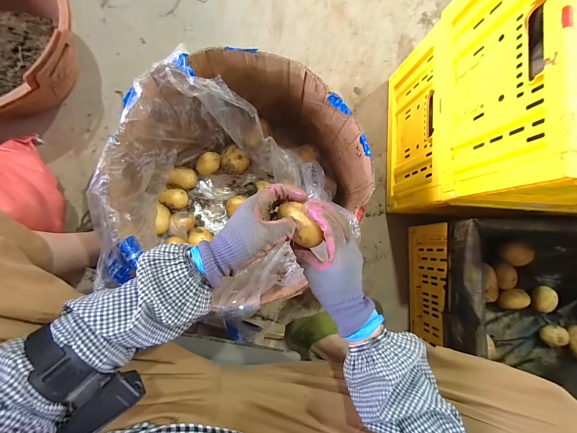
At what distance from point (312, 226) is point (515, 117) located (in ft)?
1.14

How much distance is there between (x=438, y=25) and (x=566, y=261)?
77.6 cm

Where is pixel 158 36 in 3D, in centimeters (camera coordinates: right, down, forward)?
(-34.3, -47.3, 69.7)

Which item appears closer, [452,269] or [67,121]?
[452,269]

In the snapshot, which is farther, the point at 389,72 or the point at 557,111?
the point at 389,72

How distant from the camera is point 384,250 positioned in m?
0.73

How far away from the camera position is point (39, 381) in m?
0.23

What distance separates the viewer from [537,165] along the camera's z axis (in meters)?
0.34

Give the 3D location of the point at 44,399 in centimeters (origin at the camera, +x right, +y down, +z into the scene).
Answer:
(-21.0, 15.8, 22.8)

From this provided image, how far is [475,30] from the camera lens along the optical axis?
469 millimetres

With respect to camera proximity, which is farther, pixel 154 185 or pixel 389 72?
pixel 389 72

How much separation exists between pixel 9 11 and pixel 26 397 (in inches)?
34.58

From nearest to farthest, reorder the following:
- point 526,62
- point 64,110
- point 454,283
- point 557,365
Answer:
point 526,62, point 454,283, point 64,110, point 557,365

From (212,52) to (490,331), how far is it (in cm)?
97.8

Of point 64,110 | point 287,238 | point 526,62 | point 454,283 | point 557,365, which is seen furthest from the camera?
point 557,365

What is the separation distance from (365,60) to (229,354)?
0.83 m

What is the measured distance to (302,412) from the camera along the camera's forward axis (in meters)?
0.35

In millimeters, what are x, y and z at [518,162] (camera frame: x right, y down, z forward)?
(323, -76, 372)

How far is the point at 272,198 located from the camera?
13.33 inches

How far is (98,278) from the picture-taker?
1.414ft

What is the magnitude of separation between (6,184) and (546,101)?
830 mm

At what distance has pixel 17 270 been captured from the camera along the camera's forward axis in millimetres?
288

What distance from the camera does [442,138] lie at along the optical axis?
53.5cm
